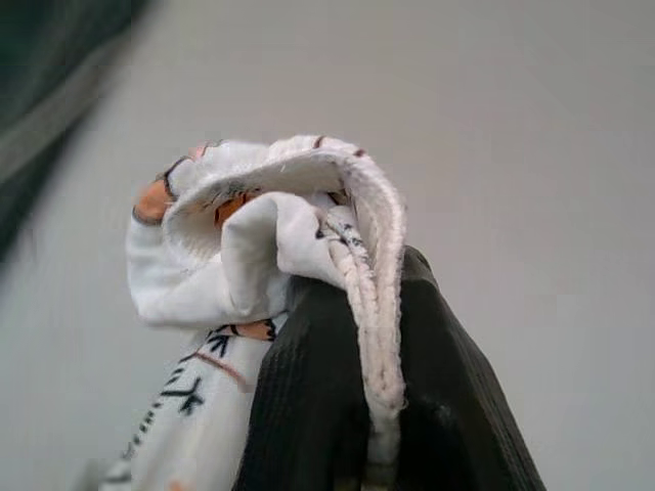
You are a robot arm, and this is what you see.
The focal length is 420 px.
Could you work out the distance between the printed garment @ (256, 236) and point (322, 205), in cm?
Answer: Approximately 1.4 centimetres
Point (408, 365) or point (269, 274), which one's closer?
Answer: Point (408, 365)
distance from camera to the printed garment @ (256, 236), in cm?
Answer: Approximately 8.0 centimetres
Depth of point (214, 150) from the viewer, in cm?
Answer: Approximately 9.5 centimetres
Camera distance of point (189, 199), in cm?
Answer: Approximately 9.4 centimetres
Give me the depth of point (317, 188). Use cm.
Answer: Approximately 8.4 centimetres
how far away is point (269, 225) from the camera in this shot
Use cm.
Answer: Approximately 7.7 centimetres
